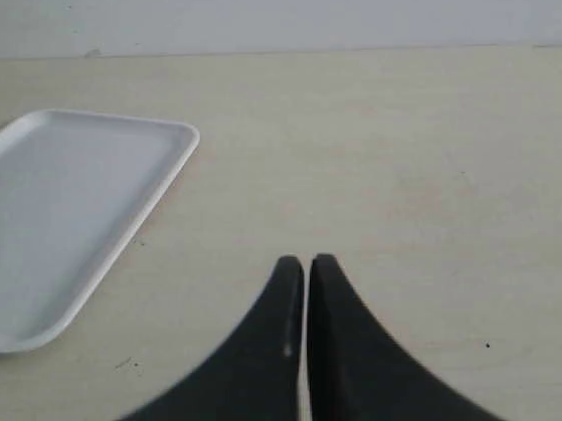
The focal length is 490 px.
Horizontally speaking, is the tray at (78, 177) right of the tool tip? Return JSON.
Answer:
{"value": false}
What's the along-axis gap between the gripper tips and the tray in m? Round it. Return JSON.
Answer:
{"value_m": 0.30}
